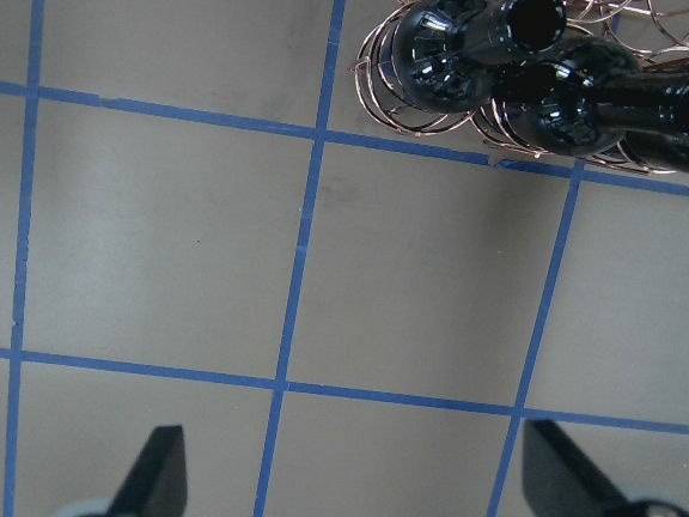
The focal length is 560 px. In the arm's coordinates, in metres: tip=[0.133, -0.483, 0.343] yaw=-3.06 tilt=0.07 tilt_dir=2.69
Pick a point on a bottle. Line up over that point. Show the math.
Bottle: pixel (453, 41)
Spot straight below the gripper: (301, 239)
Offset right in the image ≈ 0.077 m
Offset up in the image ≈ 0.135 m
Image right, in the arm's axes = (cos(yaw), sin(yaw)) = (cos(-3.06), sin(-3.06)) = (-0.997, -0.082)
Image up, in the arm's axes = (-sin(yaw), cos(yaw)) = (0.082, -0.997)
Move = offset right * image right + offset up * image up = 0.077 * (-0.997, -0.082) + 0.135 * (0.082, -0.997) = (-0.066, -0.141) m
Goal = tip + move = (0.133, -0.483) + (-0.066, -0.141) = (0.067, -0.624) m
Length of the move = sqrt((-0.066)^2 + (-0.141)^2) = 0.156 m
Lined up already (within 0.02 m)? 0.156 >= 0.02, so no
